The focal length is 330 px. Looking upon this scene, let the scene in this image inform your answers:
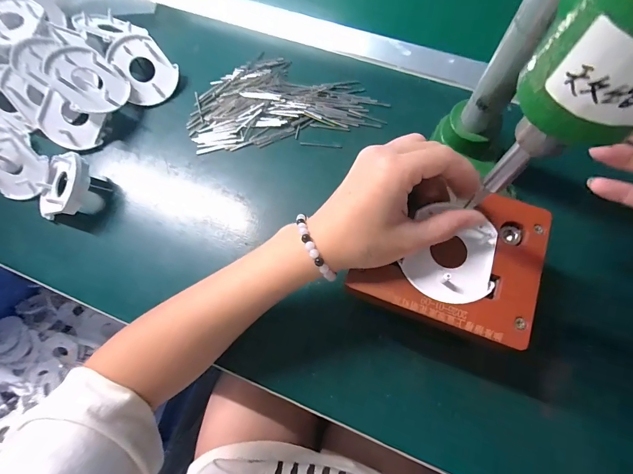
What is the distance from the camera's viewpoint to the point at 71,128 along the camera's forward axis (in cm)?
34.5

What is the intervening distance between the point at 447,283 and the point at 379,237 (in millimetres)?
64

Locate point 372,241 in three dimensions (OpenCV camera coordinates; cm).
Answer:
(3.3, 0.3, 19.7)

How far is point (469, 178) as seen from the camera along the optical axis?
20.0 centimetres

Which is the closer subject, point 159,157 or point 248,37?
point 159,157

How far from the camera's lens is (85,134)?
1.124ft

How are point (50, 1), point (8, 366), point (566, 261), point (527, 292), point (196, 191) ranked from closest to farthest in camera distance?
point (527, 292), point (566, 261), point (196, 191), point (50, 1), point (8, 366)

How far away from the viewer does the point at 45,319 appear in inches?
25.86

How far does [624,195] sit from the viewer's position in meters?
0.215

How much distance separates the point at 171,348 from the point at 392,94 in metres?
0.313

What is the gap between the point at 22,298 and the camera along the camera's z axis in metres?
0.642

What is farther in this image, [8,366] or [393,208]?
[8,366]

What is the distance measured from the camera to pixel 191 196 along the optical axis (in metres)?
0.322

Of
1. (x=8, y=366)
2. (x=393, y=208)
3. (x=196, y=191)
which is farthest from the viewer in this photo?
(x=8, y=366)

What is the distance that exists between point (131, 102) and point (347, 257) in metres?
0.309

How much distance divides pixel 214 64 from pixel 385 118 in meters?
0.206

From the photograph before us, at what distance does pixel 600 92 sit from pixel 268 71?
13.18 inches

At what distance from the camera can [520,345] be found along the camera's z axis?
20.4 centimetres

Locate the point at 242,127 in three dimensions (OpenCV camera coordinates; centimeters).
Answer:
(-7.8, -11.5, 34.5)

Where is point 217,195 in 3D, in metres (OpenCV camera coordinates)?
(-0.097, -0.041, 0.322)

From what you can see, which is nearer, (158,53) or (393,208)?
(393,208)

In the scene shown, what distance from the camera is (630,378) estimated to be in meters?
0.236
